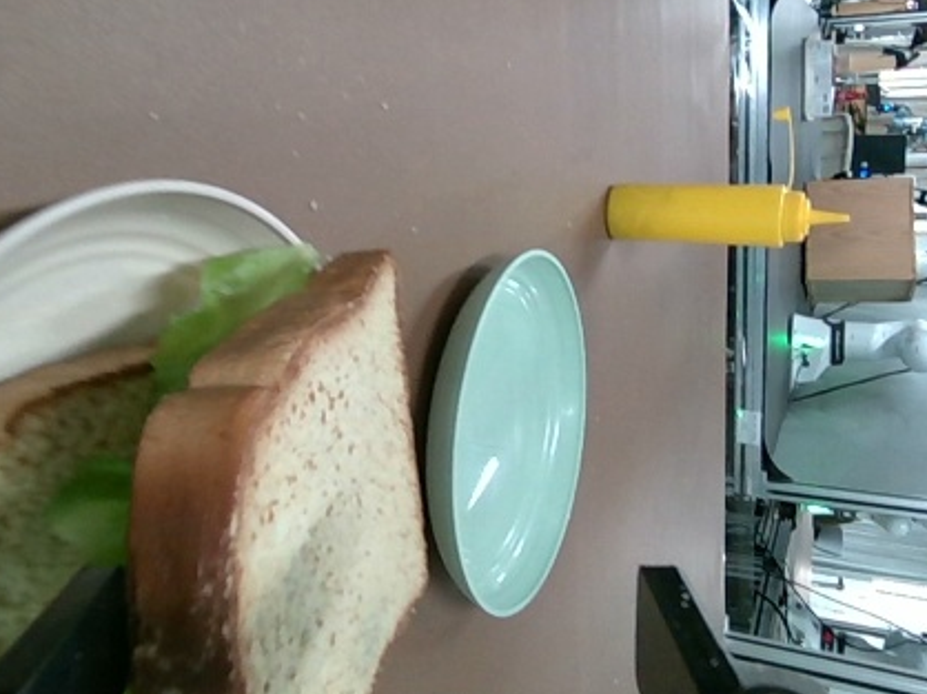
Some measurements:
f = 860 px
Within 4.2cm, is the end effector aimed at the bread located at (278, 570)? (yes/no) yes
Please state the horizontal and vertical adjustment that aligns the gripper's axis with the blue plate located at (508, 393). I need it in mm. right 51 / down 48
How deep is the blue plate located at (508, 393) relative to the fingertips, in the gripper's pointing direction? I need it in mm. 342
